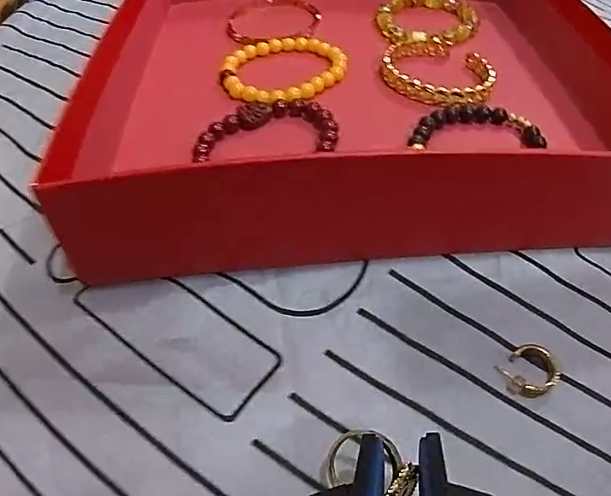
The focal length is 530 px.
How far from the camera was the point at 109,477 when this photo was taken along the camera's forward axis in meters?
0.136

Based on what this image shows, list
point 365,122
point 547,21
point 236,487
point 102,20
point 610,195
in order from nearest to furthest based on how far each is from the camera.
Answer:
point 236,487 < point 610,195 < point 365,122 < point 547,21 < point 102,20

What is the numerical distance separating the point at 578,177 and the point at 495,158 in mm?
34

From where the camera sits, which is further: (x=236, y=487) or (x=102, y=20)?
(x=102, y=20)

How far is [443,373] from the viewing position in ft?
0.510

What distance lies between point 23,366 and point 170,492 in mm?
69

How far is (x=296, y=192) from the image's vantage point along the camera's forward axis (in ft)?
0.496

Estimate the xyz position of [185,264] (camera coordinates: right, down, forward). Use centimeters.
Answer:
(-4.0, 0.5, 17.2)

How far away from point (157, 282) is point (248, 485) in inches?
3.04

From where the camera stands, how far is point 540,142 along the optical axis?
0.219 m

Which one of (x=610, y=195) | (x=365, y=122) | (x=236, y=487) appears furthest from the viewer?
(x=365, y=122)

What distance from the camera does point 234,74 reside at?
256 millimetres

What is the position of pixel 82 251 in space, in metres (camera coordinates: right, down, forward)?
(-0.073, -0.001, 0.161)

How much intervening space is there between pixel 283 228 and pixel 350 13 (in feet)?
0.680

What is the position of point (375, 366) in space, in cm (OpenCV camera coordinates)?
(2.1, 3.6, 15.8)

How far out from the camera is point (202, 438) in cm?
14.4

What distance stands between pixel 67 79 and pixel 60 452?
214 mm

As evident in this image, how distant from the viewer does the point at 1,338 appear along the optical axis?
0.541 ft

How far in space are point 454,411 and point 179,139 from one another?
0.160 m

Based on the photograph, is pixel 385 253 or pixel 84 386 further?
pixel 385 253

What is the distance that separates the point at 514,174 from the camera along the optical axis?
0.494ft

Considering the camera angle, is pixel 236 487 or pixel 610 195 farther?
pixel 610 195

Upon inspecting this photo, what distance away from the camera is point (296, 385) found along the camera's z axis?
0.506ft
